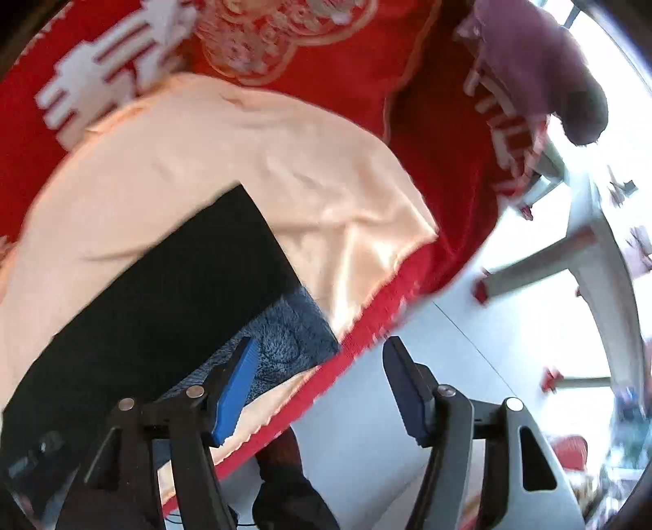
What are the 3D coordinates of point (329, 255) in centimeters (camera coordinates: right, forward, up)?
(0.8, 22.0, 2.1)

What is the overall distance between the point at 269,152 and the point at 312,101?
102mm

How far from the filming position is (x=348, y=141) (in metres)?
0.252

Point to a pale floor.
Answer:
(386,428)

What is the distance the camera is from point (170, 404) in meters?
0.068

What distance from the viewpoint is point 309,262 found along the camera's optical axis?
0.710 ft

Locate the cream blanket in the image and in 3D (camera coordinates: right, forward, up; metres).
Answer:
(244, 155), at (-0.085, 0.247, 0.138)

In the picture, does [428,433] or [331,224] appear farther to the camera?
[331,224]

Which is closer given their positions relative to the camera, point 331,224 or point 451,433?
point 451,433

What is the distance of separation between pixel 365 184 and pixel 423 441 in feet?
0.766

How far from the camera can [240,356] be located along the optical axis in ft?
0.324

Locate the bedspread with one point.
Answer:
(367, 318)

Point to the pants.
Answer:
(162, 293)

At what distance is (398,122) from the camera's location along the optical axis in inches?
10.51

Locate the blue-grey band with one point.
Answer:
(285, 334)

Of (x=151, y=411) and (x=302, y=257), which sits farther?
(x=302, y=257)

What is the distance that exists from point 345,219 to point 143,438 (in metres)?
0.220

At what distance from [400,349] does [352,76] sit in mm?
303

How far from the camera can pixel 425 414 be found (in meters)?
0.066

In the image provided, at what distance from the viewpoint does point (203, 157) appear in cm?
24.3

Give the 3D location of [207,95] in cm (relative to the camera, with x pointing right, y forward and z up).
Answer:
(-17.3, 27.9, 28.2)

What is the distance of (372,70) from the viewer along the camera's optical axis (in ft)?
0.705
